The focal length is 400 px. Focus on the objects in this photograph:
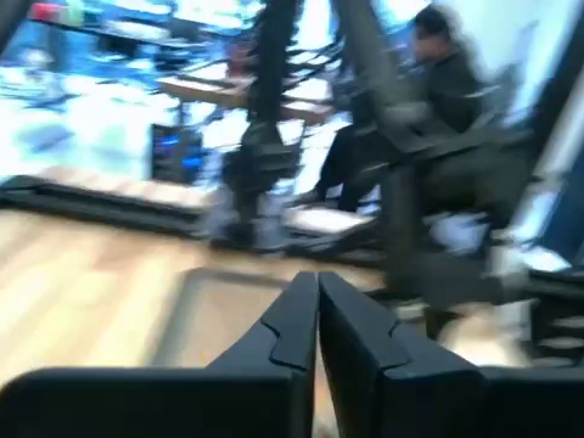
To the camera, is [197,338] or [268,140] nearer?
[197,338]

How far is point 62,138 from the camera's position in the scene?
10.861 feet

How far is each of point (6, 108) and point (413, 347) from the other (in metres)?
4.57

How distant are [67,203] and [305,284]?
603mm

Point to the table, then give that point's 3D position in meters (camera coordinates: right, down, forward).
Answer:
[73, 286], at (-0.253, 0.078, 0.447)

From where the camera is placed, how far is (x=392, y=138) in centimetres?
34.3

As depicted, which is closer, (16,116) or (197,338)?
(197,338)

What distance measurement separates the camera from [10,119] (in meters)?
3.39

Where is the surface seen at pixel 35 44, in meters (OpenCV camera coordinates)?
(-2.502, -1.706, 3.767)

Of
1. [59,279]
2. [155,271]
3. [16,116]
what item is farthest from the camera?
[16,116]

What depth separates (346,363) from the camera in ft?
0.25

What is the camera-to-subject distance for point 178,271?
0.51 m

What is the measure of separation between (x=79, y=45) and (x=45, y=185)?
399.9cm

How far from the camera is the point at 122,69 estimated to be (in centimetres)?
395.4

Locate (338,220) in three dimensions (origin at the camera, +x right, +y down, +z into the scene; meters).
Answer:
(0.081, 0.003, 0.689)

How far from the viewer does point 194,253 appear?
1.816 ft

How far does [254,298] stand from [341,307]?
0.42m

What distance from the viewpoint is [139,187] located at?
0.69 meters
